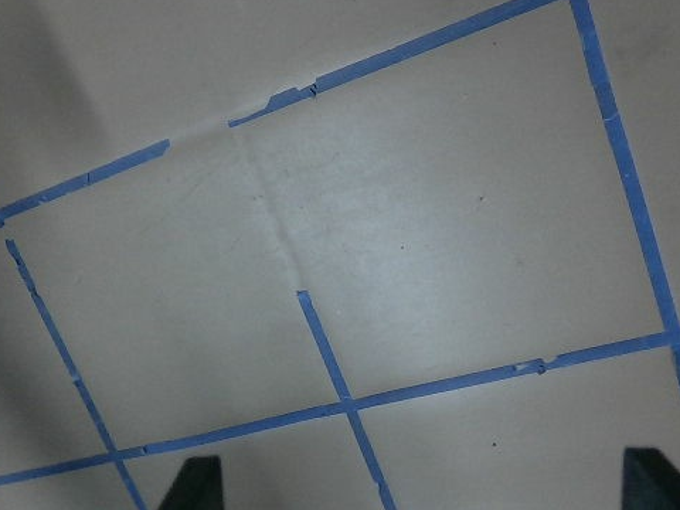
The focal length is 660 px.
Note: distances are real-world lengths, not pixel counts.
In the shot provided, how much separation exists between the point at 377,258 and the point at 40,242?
0.291 meters

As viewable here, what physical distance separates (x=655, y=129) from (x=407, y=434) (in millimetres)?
289

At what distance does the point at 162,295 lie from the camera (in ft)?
1.787

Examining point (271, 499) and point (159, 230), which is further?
point (271, 499)

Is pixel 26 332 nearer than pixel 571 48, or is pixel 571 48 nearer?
pixel 571 48

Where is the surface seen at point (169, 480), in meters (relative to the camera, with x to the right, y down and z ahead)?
(-0.153, 0.204, 0.610)

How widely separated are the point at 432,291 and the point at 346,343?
83mm

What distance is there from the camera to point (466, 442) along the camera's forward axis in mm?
508

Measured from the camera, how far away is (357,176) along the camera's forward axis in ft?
1.518

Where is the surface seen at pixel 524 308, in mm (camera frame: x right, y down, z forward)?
(130, 37, 460)

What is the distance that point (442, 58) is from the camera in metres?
0.420

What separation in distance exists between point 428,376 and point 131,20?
33.9cm

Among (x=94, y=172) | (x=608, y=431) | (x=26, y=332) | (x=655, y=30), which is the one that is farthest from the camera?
(x=26, y=332)

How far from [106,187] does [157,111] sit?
0.080 metres

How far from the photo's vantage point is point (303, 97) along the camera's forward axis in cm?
45.5

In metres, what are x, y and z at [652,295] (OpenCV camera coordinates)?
(0.208, 0.027, 0.431)

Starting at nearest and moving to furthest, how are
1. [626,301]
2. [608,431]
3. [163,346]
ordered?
[626,301] < [608,431] < [163,346]

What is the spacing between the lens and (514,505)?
1.688 feet

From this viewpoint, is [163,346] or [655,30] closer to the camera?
[655,30]

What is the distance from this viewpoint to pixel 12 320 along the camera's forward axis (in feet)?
1.972

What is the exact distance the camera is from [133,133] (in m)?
0.503

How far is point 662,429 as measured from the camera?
45.9 cm

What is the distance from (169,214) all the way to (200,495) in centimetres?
40.8
